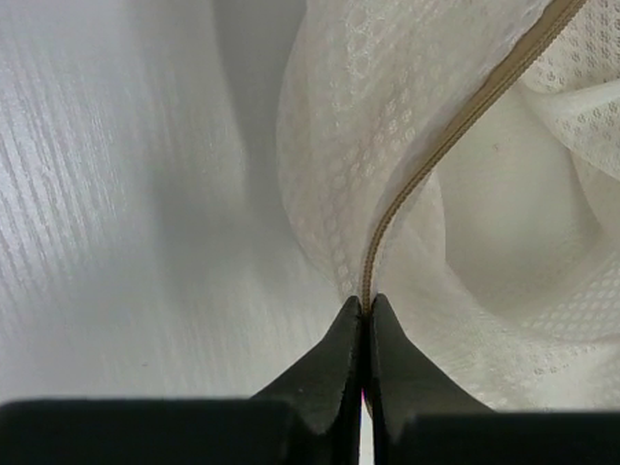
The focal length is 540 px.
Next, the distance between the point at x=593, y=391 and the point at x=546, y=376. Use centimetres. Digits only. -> 2.6
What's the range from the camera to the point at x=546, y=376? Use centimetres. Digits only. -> 20.8
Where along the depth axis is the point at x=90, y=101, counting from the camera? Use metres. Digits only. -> 0.153
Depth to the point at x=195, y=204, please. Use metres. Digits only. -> 0.168
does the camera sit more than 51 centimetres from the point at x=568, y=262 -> no
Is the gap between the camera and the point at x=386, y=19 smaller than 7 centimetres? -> no
